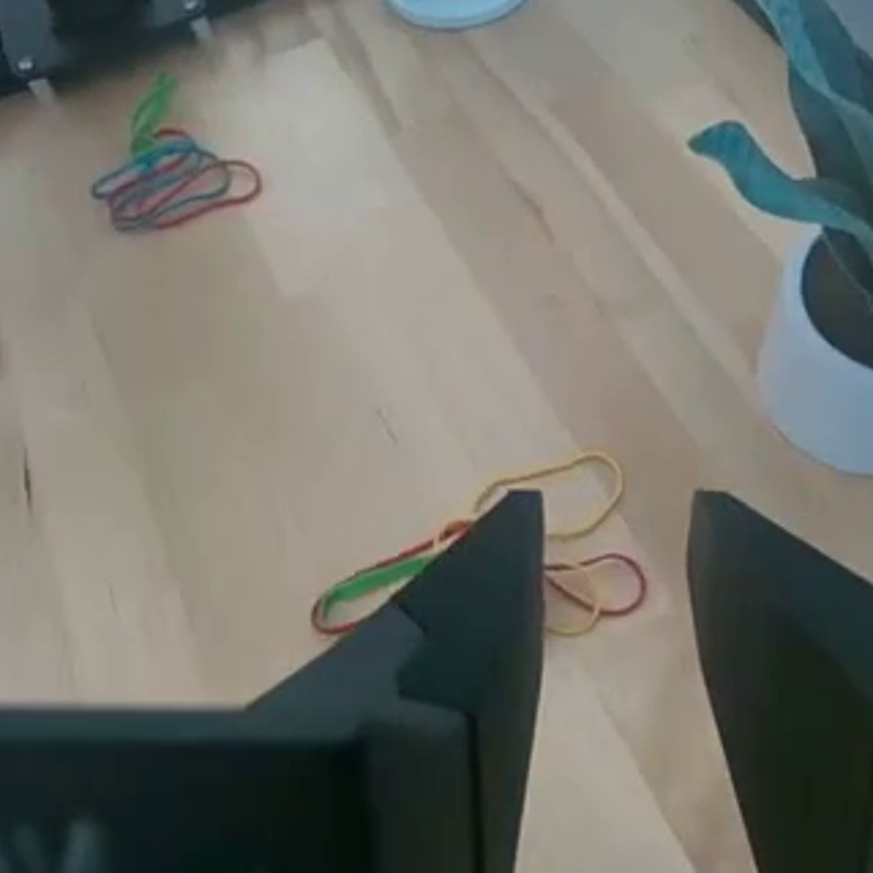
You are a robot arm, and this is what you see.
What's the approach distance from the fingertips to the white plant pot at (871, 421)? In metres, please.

Roughly 0.237m.

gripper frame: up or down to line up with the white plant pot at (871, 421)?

Down.

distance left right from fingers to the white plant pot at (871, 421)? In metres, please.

Right: 0.131m.

